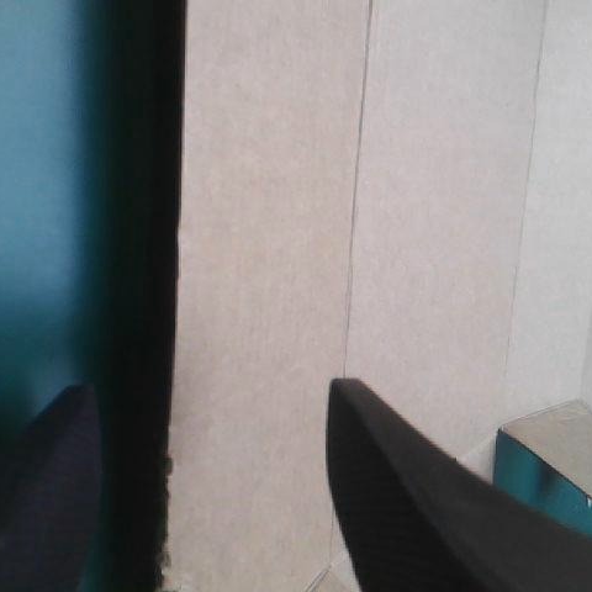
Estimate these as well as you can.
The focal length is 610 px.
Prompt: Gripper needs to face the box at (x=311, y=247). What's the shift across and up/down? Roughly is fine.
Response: right by 0.03 metres, then up by 0.01 metres

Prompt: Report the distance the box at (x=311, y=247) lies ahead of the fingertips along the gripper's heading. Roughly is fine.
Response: 0.08 metres

